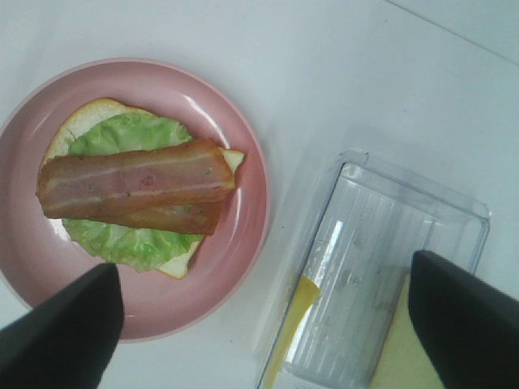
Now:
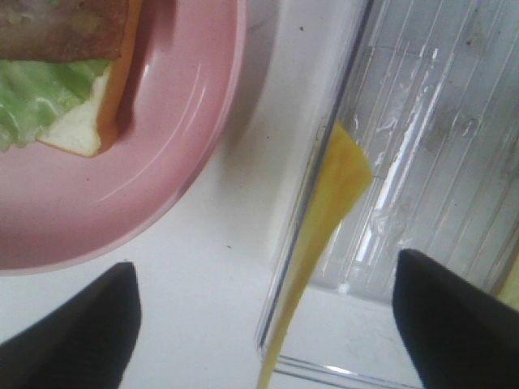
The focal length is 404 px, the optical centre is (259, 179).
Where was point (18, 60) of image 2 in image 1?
[163, 230]
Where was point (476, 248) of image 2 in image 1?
[362, 349]
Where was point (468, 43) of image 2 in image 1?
[354, 243]
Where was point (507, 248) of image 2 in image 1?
[377, 349]
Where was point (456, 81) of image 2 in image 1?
[350, 259]
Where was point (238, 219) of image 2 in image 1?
[239, 323]
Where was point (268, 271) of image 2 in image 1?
[251, 358]
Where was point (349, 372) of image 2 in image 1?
out of view
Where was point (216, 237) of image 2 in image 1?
[224, 334]
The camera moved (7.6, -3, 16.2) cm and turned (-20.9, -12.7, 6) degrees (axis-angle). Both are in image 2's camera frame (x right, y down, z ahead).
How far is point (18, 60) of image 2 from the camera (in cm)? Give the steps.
Match in image 1: (163, 230)
Lens distortion: small
With the camera's turn undone = (163, 230) rotated by (20.9, 12.7, -6) degrees = (252, 86)
Disparity in x = 252 - 18 = 234 px
Pixels from centre = 252 - 259 = -7 px
Depth = (focal length * move right - pixels from centre * move ahead) / disparity = (404 * 7.6 - (-7) * 16.2) / 234 = (3070.4 - (-113.4)) / 234 = 3183.8 / 234 = 13.6 cm
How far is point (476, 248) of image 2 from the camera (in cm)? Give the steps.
Match in image 1: (362, 349)
Lens distortion: small
With the camera's turn undone = (362, 349) rotated by (20.9, 12.7, -6) degrees = (463, 183)
Disparity in y = 183 - 248 = -65 px
Pixels from centre = 183 - 179 = 4 px
Depth = (focal length * move down - pixels from centre * move ahead) / disparity = (404 * (-3) - 4 * 16.2) / (-65) = (-1212 - 64.8) / (-65) = -1276.8 / (-65) = 19.6 cm
